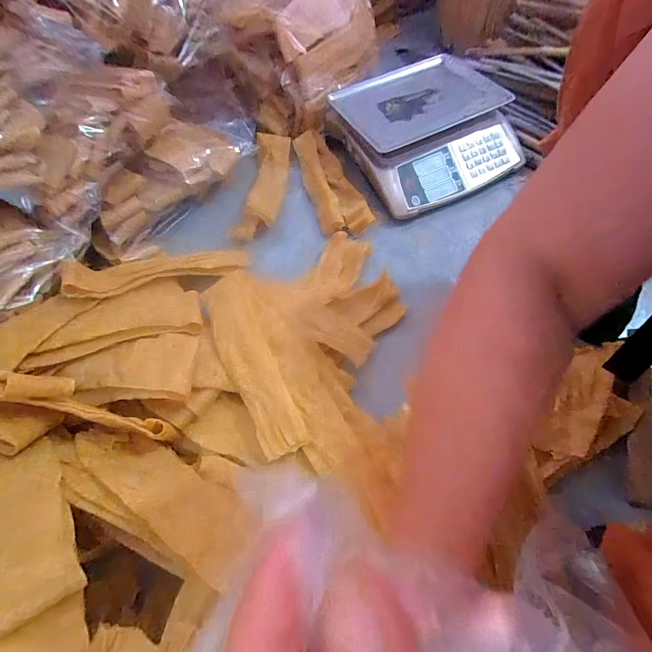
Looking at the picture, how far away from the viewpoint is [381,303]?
608 mm

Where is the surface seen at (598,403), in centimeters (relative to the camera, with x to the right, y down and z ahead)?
(39.1, 11.1, 49.5)

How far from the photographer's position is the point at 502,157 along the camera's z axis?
29.28 inches

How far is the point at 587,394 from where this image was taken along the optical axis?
498mm

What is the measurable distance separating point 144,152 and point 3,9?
250 millimetres

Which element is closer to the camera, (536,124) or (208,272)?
(208,272)

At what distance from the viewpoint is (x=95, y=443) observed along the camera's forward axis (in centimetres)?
46.7

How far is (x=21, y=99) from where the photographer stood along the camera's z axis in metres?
0.561

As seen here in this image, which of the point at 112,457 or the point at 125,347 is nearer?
the point at 112,457

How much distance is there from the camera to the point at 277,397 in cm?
48.6

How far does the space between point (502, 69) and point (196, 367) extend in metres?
0.955

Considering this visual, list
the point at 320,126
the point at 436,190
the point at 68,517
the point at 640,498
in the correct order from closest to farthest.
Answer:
the point at 68,517 < the point at 640,498 < the point at 436,190 < the point at 320,126

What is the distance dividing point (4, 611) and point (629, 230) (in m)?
0.515

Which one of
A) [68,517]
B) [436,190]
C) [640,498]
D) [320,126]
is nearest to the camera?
[68,517]

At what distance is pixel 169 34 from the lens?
29.12 inches

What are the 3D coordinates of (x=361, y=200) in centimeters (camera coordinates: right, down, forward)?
(7.5, -26.2, 72.0)

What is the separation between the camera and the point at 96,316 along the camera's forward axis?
560 millimetres

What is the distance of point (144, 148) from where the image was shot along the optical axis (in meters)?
0.683

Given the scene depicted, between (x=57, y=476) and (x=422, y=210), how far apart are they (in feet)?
2.408

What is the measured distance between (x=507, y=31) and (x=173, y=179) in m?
0.961

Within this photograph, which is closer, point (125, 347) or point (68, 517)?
point (68, 517)

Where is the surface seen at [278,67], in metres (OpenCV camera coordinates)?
(-0.105, -0.572, 0.765)

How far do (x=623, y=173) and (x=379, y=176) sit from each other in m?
0.568
